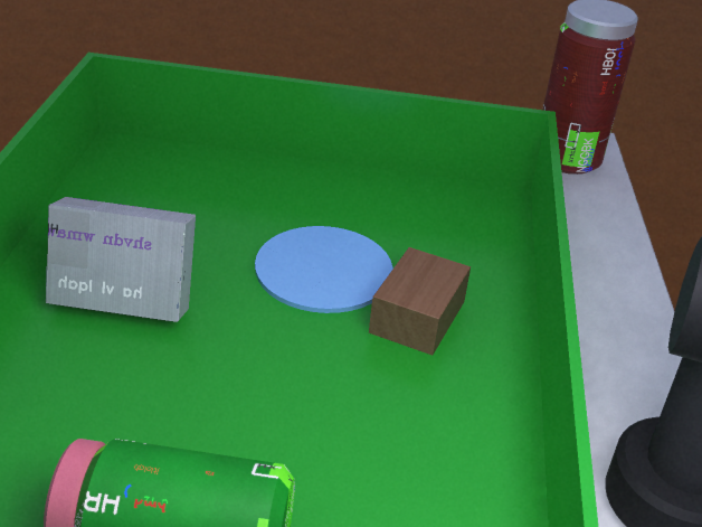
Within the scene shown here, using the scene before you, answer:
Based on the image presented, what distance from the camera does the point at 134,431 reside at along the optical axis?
562 millimetres

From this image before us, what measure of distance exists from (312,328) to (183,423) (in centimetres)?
12.1

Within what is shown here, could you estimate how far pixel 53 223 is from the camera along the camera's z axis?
0.620m

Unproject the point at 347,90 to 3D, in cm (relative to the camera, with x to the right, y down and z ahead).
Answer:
(-0.3, -14.5, 79.2)

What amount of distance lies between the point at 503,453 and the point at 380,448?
0.075 meters

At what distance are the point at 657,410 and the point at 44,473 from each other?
0.383 metres

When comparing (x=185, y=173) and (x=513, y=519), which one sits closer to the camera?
(x=513, y=519)

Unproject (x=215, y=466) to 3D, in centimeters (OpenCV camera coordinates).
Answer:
(-6.7, 9.9, 46.4)

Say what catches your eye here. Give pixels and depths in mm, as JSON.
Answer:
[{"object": "block", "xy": [419, 300], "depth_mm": 631}, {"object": "box", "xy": [120, 259], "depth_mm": 622}, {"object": "jar", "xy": [589, 80], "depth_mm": 795}, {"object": "coaster", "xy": [322, 269], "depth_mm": 699}]

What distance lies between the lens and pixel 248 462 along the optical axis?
0.472 metres

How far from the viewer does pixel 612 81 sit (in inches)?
31.41

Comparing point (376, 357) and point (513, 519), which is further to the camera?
point (376, 357)

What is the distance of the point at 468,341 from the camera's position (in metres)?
0.652

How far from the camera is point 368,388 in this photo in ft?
1.990

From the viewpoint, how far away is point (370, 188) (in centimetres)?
80.3

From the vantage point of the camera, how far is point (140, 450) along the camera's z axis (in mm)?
470

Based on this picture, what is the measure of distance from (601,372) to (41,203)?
440 millimetres

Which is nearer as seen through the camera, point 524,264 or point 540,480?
point 540,480
